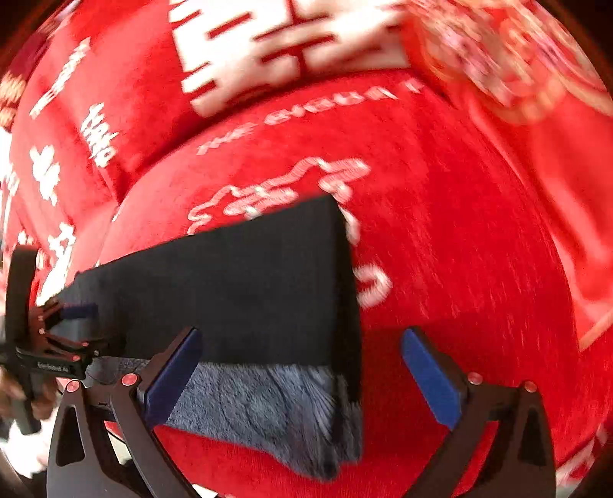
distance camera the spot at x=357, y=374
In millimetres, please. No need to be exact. around 93 mm
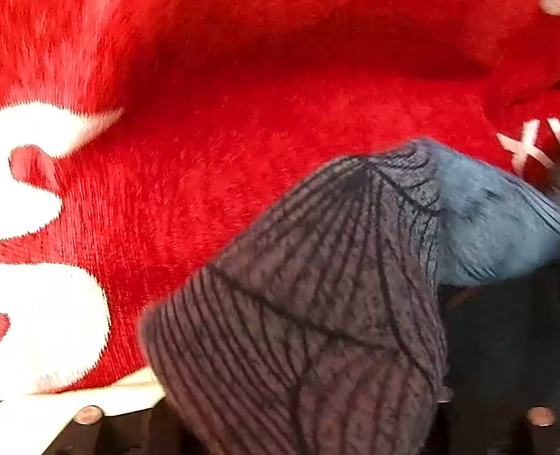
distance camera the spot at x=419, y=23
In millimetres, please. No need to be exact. around 201 mm
